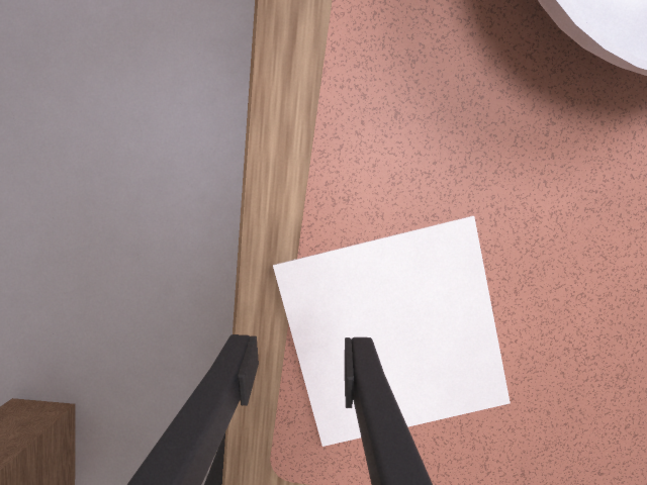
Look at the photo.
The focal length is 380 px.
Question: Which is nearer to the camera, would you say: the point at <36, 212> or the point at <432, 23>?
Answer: point at <432, 23>

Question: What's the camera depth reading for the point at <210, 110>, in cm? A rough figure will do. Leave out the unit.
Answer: 111

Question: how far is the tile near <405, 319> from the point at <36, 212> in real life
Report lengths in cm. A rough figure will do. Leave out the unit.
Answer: 131

